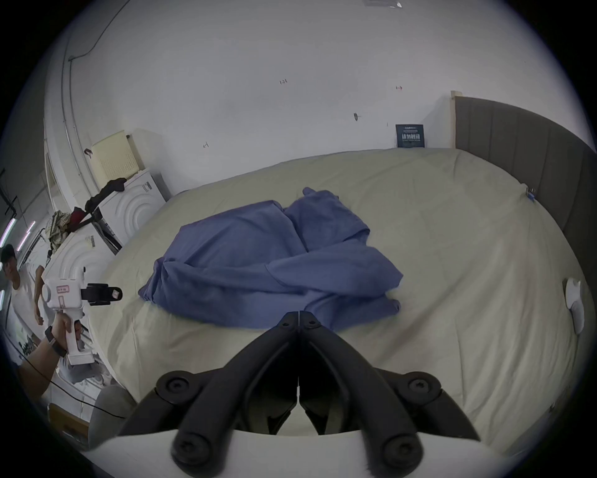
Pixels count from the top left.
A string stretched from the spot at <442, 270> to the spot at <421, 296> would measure 66 millimetres.
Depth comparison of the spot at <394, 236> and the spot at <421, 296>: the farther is the spot at <394, 236>.
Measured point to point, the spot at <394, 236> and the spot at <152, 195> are 1643 millimetres apart.
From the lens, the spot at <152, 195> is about 1105 millimetres away.
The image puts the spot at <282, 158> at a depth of 1011 millimetres.
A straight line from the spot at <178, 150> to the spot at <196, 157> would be 192 millimetres long.
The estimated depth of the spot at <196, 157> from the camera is 1078 millimetres.
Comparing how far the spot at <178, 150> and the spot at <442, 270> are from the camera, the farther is the spot at <178, 150>.
